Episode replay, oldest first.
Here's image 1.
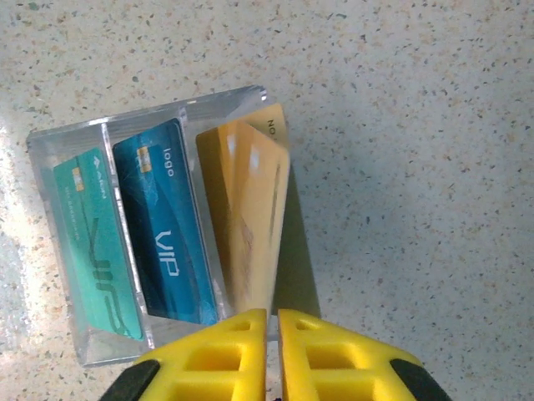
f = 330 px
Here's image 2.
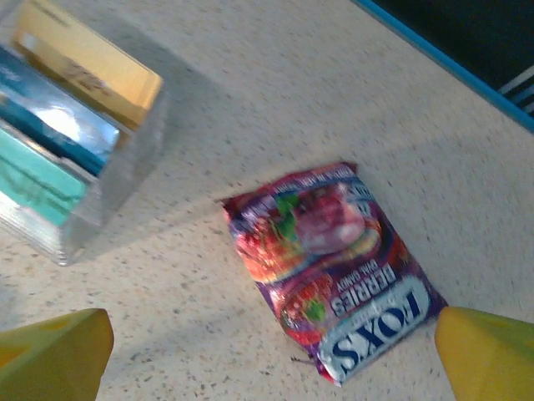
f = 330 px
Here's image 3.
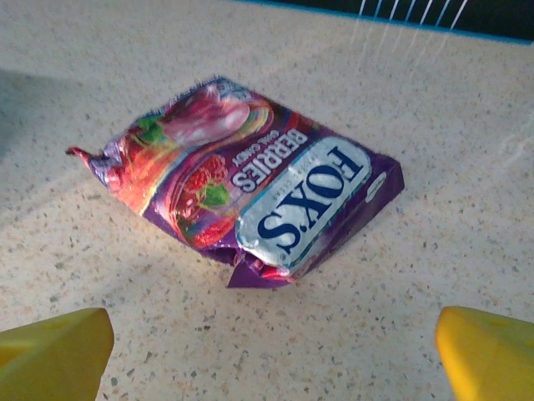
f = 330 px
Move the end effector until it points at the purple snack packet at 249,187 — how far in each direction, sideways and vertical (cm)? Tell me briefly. Roughly 1.0 centimeters left and 1.2 centimeters up.
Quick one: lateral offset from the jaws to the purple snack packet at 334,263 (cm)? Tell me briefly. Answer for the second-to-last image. Estimate: 4.1 centimeters right.
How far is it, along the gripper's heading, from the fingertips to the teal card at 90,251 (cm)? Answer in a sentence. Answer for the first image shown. That'd be 6.2 centimeters.
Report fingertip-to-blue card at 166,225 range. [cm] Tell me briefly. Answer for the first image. Close to 7.3 centimeters.
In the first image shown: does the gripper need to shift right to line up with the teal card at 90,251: no
